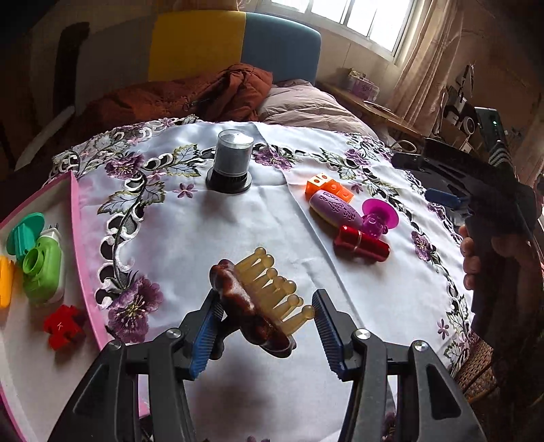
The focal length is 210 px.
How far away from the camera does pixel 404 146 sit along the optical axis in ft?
3.094

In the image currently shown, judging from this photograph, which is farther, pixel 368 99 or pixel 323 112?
pixel 368 99

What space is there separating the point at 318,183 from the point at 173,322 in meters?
0.237

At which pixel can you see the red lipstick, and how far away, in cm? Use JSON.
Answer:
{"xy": [360, 243], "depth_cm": 21.7}

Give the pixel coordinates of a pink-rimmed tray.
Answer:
[75,237]

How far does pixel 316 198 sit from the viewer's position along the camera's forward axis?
0.817 feet

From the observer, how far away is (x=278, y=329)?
8.5 centimetres

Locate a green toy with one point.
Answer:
(42, 268)

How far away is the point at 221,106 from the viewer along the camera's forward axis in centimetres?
51.3

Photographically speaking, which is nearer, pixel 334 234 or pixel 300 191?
pixel 334 234

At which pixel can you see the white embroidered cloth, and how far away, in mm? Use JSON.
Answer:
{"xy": [203, 231], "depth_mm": 202}

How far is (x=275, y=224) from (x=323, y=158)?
0.682 feet

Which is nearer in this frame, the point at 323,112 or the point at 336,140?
the point at 336,140

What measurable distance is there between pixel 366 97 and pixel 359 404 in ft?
4.913

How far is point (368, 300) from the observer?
194 mm

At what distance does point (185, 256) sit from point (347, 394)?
19.1 centimetres

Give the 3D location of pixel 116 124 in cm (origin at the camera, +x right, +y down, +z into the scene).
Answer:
(-41.2, -30.9, 39.8)

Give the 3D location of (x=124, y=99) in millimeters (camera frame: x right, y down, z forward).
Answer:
(-459, -442, 441)

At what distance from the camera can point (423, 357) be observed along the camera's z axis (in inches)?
1.96

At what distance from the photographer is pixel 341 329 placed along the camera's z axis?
2.95 inches

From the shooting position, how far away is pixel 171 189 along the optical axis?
0.225 m
